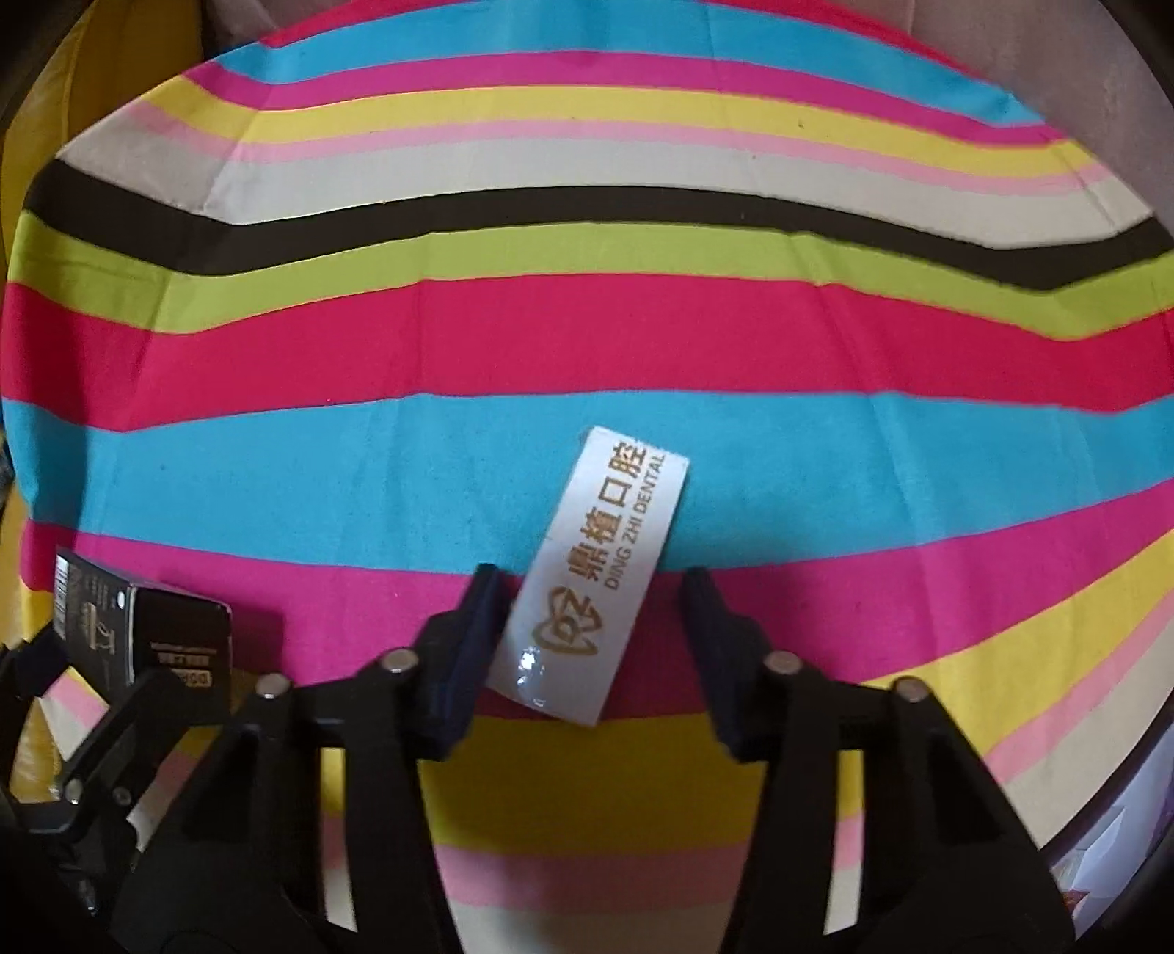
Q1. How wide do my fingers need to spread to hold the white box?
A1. roughly 3.0 centimeters

